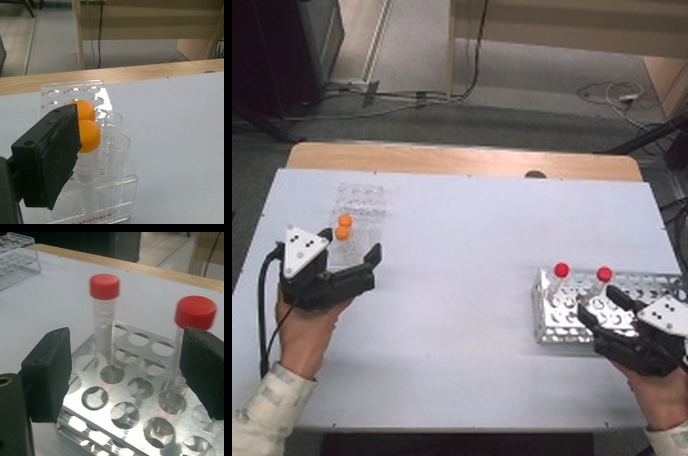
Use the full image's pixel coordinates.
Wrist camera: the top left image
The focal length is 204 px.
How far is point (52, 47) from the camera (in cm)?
213.2
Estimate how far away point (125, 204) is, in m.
0.188
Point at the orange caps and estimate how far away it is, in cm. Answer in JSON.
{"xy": [88, 132], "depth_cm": 13.1}
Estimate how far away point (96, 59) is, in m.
1.742
